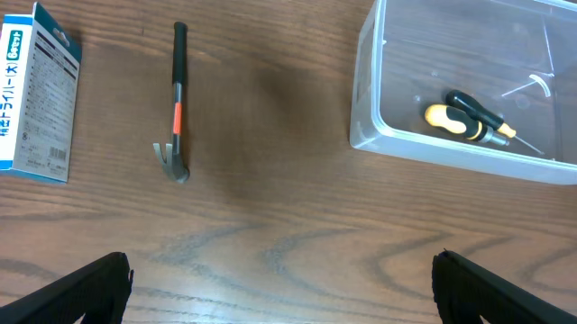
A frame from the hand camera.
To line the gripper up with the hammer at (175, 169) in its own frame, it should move 117 millimeters to the left and 65 millimeters down.
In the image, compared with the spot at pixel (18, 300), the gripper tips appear higher.
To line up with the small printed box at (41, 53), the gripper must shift left.
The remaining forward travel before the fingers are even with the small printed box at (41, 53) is 197 millimeters.
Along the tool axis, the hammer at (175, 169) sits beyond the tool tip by 192 millimeters.
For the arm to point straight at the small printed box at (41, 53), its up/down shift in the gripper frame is 47 millimeters up.
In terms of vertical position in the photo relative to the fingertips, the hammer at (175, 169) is further up.
